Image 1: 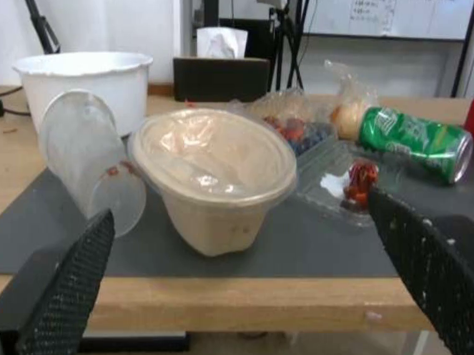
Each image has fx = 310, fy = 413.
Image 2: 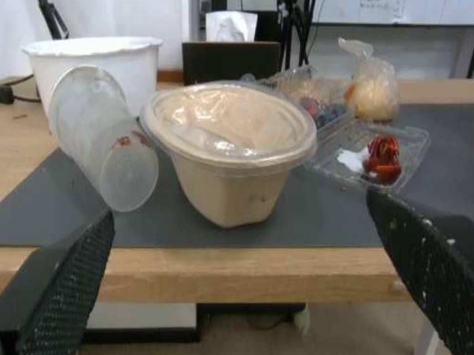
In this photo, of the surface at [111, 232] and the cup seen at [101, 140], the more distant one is the cup seen at [101, 140].
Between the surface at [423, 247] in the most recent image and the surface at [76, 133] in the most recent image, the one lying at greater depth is the surface at [76, 133] in the most recent image.
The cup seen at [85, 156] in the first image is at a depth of 11 inches.
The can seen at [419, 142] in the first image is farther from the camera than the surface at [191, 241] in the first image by 6 inches.
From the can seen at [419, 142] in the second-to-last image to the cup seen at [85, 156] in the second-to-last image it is 18 inches.
